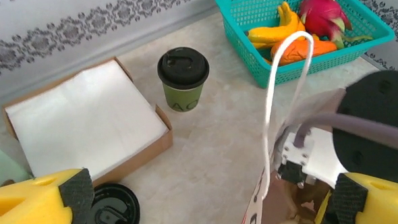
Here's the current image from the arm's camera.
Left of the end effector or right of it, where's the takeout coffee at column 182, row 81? Left
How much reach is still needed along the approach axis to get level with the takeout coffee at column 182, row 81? 32.3 cm
